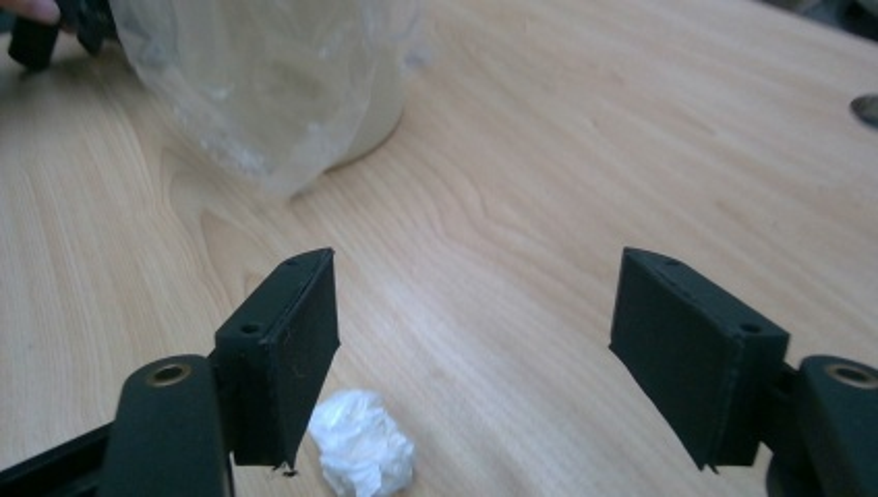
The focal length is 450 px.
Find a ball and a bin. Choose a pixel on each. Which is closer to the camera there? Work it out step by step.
Ball: at (363, 444), depth ≈ 15.1 cm
Bin: at (278, 83), depth ≈ 21.4 cm
Compare the depths: 15.1 < 21.4
Answer: ball
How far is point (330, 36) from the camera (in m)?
0.20
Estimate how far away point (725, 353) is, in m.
0.07
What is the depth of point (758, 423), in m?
0.07
